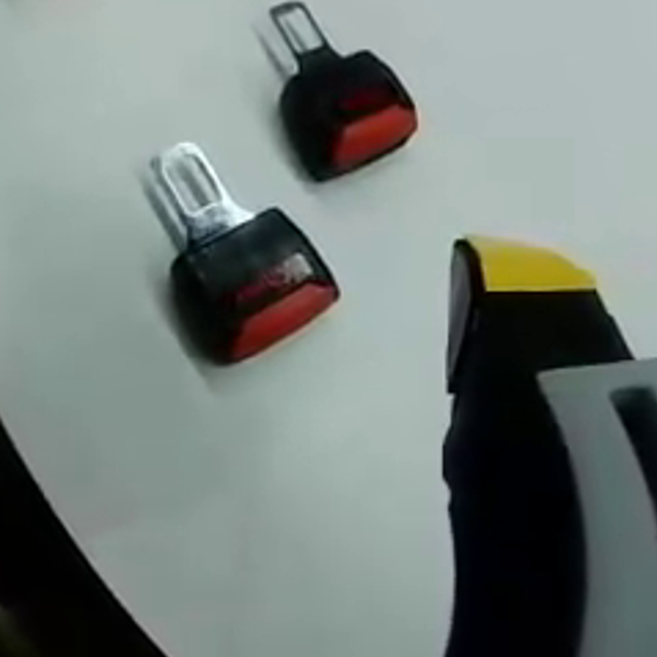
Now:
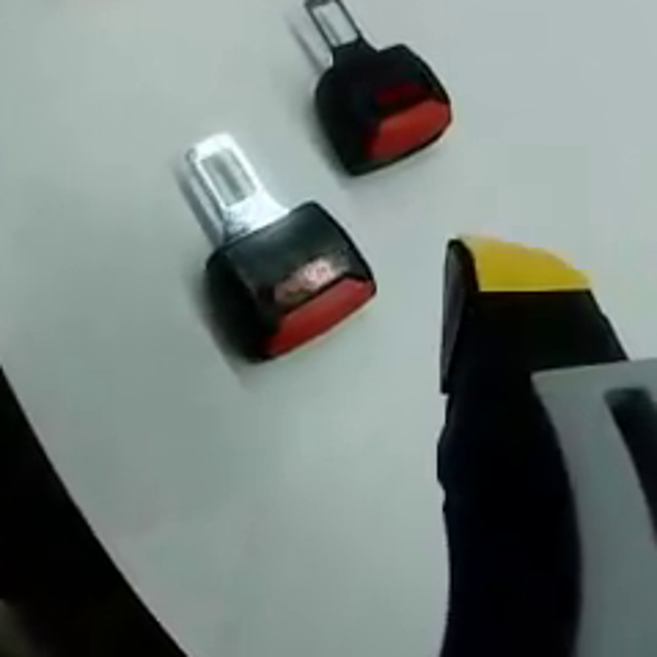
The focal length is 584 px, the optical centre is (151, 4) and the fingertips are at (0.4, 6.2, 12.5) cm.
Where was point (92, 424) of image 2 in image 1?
[63, 425]
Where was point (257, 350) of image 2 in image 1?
[221, 353]
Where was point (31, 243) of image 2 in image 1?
[7, 247]
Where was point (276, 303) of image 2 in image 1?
[238, 308]
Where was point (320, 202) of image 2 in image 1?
[282, 208]
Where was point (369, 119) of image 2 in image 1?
[334, 125]
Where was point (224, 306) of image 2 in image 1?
[188, 310]
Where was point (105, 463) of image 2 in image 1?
[78, 462]
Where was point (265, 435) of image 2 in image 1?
[233, 436]
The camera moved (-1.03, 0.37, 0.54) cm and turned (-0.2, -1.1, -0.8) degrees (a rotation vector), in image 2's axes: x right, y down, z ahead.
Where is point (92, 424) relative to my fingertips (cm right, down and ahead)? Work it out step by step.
Same point in image 1: (63, 425)
Lens distortion: too large to triangulate
Depth ≈ 17.0 cm
Right of the camera ≈ -2.2 cm
Down from the camera ≈ 15.1 cm
Offset = (right, down, depth) − fingertips = (-2.2, 15.1, 17.0) − (0.4, 6.2, 12.5) = (-2.6, 8.9, 4.5) cm
Would the fingertips close on that exact spot? no
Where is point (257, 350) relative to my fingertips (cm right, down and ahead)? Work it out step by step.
Same point in image 1: (221, 353)
Lens distortion: too large to triangulate
Depth ≈ 18.3 cm
Right of the camera ≈ 3.8 cm
Down from the camera ≈ 12.6 cm
Offset = (right, down, depth) − fingertips = (3.8, 12.6, 18.3) − (0.4, 6.2, 12.5) = (3.4, 6.4, 5.8) cm
Would the fingertips close on that exact spot? no
